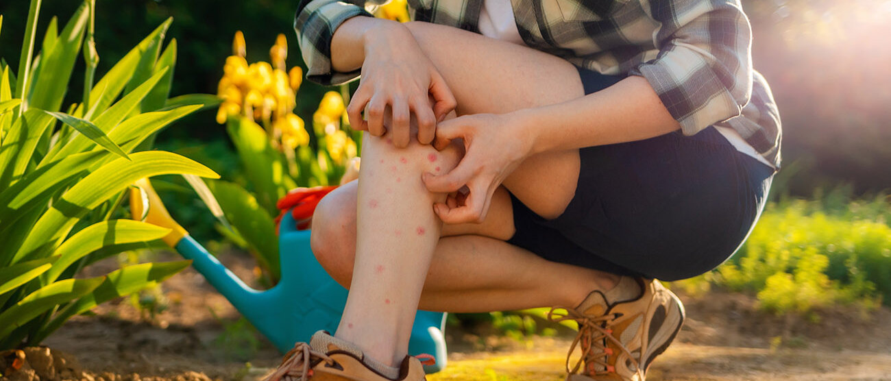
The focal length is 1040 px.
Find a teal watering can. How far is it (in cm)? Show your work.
Position in the image: (293, 288)
Edge pixels: (133, 214), (443, 360)
Apparent size = sqrt((443 - 133)^2 + (360 - 214)^2) = 343 px
Actual size: about 62.2 cm
Depth = focal length * actual size / apparent size = 1040 * 62.2 / 343 = 188.6 cm
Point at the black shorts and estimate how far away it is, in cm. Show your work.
Position in the image: (652, 205)
Edge pixels: (508, 241), (770, 182)
Apparent size = sqrt((770 - 508)^2 + (241 - 182)^2) = 269 px
Actual size: about 37.5 cm
Depth = focal length * actual size / apparent size = 1040 * 37.5 / 269 = 145.0 cm
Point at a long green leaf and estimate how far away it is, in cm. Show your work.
Position in the image: (100, 194)
Edge pixels: (12, 258), (178, 155)
Apparent size = sqrt((178 - 12)^2 + (258 - 155)^2) = 195 px
Actual size: about 28.2 cm
Depth = focal length * actual size / apparent size = 1040 * 28.2 / 195 = 150.4 cm
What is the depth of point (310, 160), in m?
2.54
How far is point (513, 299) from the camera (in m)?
1.62
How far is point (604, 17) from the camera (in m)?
1.46
